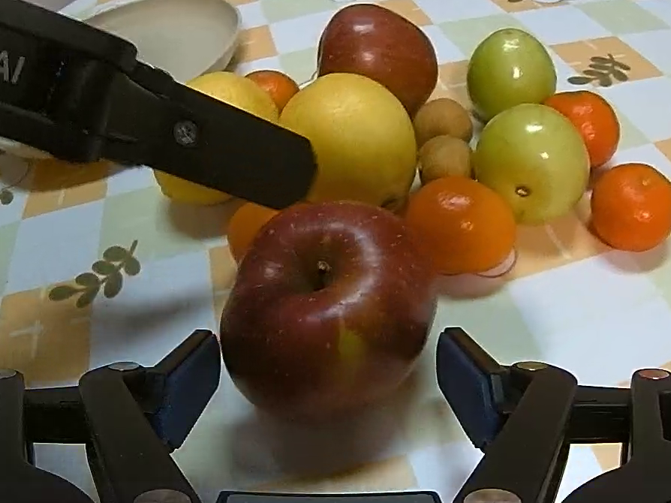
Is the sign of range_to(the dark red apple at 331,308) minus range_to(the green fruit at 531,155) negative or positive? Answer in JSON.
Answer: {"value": "negative"}
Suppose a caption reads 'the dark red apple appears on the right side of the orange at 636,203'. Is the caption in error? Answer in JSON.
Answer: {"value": "yes"}
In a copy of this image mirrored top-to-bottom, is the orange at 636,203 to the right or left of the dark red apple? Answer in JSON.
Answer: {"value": "right"}
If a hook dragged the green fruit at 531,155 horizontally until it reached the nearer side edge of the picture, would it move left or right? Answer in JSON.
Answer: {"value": "right"}
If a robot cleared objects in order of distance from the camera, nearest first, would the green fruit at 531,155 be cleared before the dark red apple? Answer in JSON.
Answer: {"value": "no"}
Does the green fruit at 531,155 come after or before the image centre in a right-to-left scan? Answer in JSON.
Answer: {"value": "before"}
